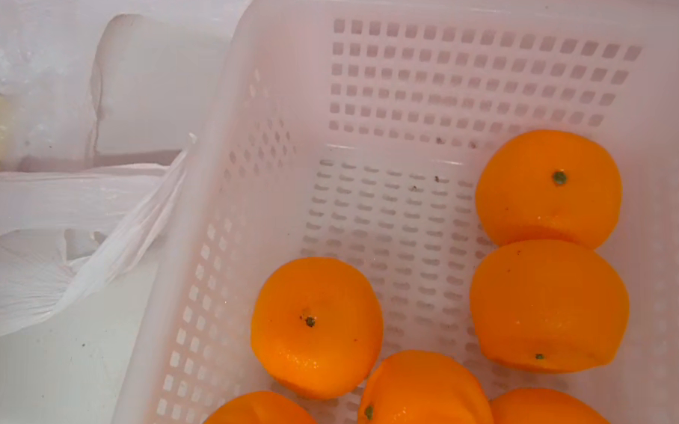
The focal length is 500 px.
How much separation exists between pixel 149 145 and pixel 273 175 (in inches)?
5.00

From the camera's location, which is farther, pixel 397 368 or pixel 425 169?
pixel 425 169

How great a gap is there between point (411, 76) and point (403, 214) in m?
0.084

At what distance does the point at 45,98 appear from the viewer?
396 mm

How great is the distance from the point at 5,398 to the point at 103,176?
0.509ft

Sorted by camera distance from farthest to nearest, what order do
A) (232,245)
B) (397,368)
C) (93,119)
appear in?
(93,119), (232,245), (397,368)

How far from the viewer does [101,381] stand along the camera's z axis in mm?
307

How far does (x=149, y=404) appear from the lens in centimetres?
21.0

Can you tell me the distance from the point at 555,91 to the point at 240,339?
23.0 centimetres

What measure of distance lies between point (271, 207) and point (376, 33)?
0.116 m

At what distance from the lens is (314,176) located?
36.6 centimetres

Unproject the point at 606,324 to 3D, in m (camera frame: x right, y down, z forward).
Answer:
(0.129, 0.053, 0.265)

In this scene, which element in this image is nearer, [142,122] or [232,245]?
[232,245]

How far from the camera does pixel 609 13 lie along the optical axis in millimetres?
295

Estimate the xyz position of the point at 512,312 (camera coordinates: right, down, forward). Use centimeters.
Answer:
(8.3, 4.8, 26.1)

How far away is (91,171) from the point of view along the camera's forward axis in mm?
351

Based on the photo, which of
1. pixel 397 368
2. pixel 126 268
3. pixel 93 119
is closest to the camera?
pixel 397 368

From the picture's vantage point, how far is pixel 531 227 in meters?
0.296

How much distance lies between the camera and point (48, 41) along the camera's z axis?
40.7cm

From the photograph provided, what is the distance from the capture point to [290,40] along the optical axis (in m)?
0.316

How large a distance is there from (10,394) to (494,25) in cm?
36.8

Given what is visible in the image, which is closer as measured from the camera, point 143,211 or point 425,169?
point 143,211

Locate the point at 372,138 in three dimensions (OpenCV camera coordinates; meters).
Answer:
(0.019, -0.047, 0.368)
